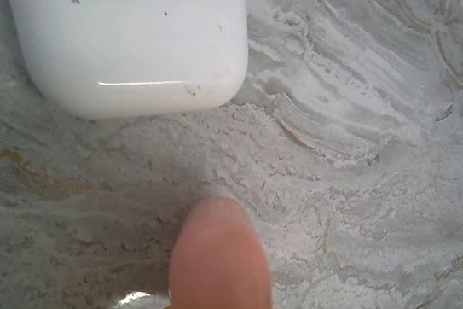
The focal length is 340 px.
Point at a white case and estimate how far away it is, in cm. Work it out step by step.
Pixel: (130, 49)
Opposite edges: (24, 58), (247, 58)
Size in pixels = 247 - 24 = 223 px
True size: about 5.8 cm
Distance = focal length * true size / size in pixels = 340 * 5.8 / 223 = 8.8 cm
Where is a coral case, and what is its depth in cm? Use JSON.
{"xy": [220, 284], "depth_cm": 6.2}
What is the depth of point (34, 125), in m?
0.081
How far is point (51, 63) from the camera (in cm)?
7.7
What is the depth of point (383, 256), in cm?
18.6
